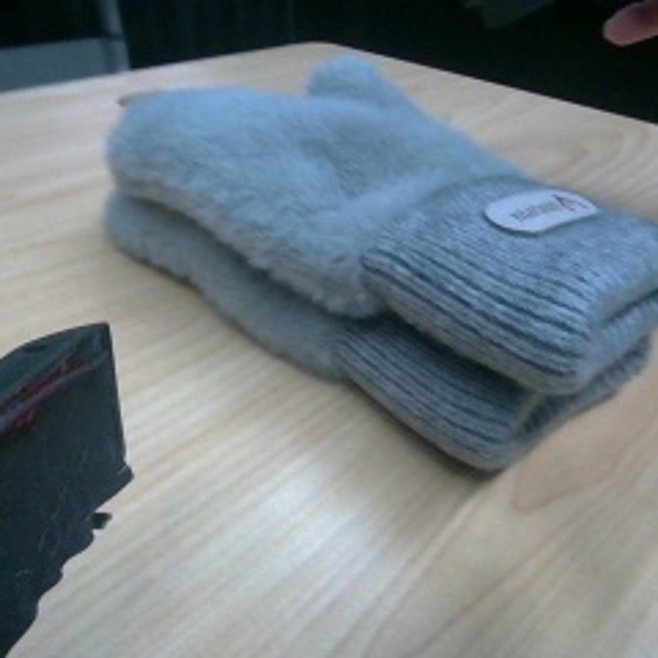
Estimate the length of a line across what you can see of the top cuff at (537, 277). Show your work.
Physical span ≈ 7.1 cm
Edge pixels: (409, 211), (645, 333)
Span in the image = √((645 − 409)² + (333 − 211)²) = 266 px
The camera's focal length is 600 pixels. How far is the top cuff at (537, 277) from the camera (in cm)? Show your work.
Depth = focal length × physical span ÷ span in the image = 600 × 7.1 ÷ 266 = 16.0 cm
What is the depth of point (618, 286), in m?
0.137
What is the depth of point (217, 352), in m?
0.205
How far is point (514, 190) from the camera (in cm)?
16.4
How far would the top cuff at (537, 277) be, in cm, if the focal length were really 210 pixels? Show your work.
Depth = focal length × physical span ÷ span in the image = 210 × 7.1 ÷ 266 = 5.6 cm
